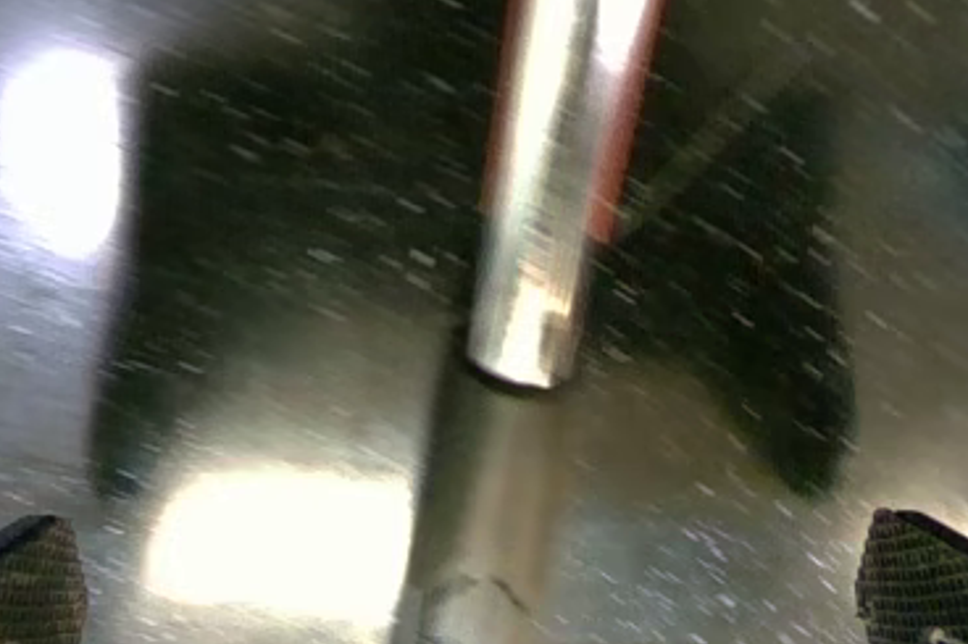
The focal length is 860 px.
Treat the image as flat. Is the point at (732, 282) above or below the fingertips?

above

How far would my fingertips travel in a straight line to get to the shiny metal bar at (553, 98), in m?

0.051 m

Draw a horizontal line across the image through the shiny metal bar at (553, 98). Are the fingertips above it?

no

